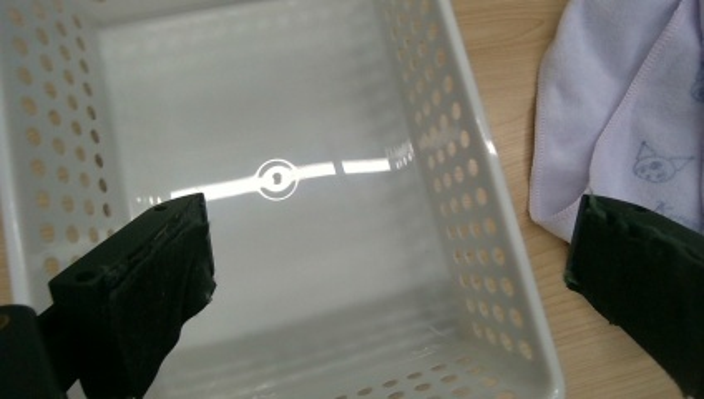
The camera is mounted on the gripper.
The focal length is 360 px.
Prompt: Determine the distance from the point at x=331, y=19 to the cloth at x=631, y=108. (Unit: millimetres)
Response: 221 mm

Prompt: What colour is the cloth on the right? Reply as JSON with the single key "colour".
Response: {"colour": "light purple"}

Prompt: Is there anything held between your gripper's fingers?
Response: No, nothing is held.

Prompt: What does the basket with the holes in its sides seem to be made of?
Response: It seems to be made of plastic.

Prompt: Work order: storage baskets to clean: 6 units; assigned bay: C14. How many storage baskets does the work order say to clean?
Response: The work order says to clean 6 units.

